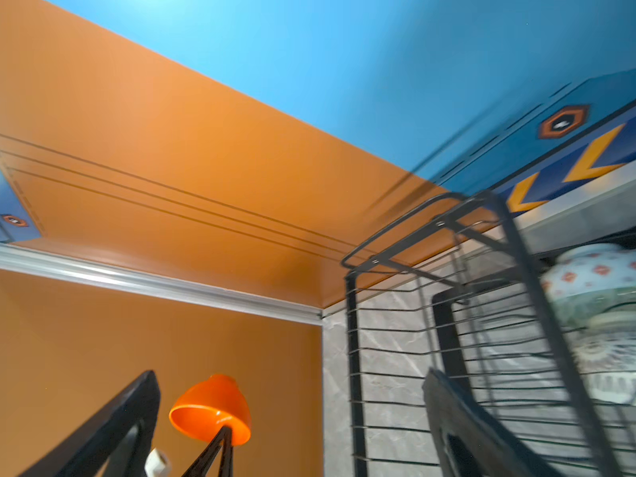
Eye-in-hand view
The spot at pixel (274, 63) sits 0.26 metres from the camera.
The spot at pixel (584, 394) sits 0.17 metres from the camera.
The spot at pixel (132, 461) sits 0.08 metres from the camera.
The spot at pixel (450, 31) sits 0.25 metres from the camera.
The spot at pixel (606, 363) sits 0.25 metres from the camera.
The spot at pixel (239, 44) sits 0.24 metres from the camera.
